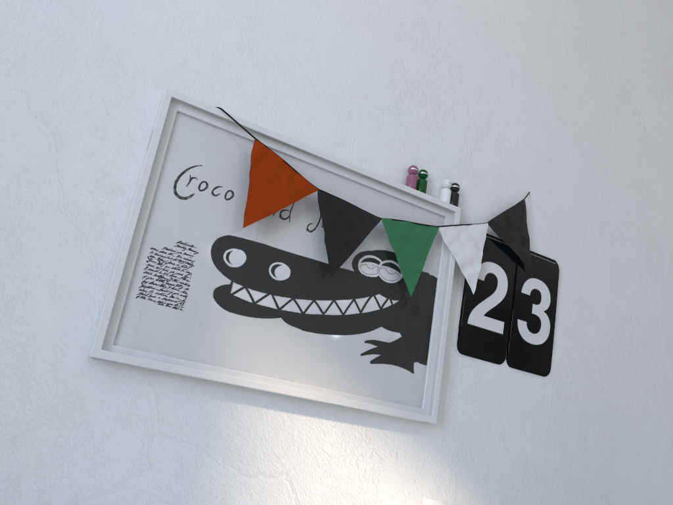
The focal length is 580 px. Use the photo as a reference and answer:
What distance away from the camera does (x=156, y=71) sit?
42.7 inches

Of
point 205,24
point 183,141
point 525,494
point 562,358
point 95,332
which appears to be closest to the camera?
point 95,332

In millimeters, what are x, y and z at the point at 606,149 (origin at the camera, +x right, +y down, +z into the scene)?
(801, -320, 1731)

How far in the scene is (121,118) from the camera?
3.40 feet

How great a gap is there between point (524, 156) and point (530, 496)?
85 centimetres

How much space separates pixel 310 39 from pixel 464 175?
486mm

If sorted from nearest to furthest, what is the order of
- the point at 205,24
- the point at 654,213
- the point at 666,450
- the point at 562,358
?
the point at 205,24 → the point at 562,358 → the point at 666,450 → the point at 654,213

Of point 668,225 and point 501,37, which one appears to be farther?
point 668,225

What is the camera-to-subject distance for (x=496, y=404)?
1.36 metres

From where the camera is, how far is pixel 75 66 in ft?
3.32

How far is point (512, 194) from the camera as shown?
59.1 inches

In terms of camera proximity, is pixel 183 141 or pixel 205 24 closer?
pixel 183 141

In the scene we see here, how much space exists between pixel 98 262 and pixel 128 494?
38cm

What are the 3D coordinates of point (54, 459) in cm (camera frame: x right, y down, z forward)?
(-43, 31, 90)

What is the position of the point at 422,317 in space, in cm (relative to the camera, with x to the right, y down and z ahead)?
(19, 13, 126)

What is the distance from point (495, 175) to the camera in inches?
58.3

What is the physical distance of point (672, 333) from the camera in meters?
1.74

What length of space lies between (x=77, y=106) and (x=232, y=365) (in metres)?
0.52

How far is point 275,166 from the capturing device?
1.12 meters

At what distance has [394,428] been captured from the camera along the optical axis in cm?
121

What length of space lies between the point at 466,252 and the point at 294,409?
0.54 m

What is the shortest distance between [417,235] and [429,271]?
0.29 feet

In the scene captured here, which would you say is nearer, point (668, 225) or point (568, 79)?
point (568, 79)
